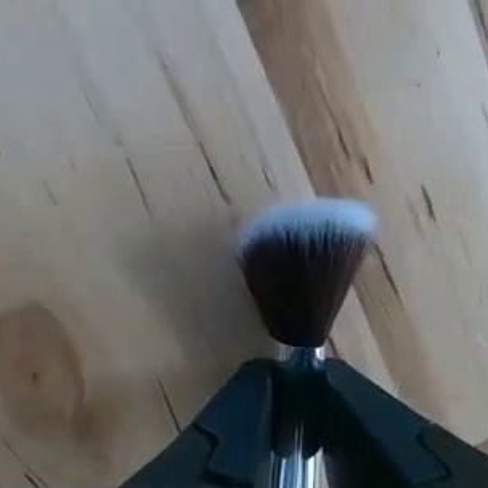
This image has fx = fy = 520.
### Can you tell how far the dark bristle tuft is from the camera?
about 82 mm

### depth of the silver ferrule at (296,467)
about 89 mm

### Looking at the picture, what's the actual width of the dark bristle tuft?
about 19 mm

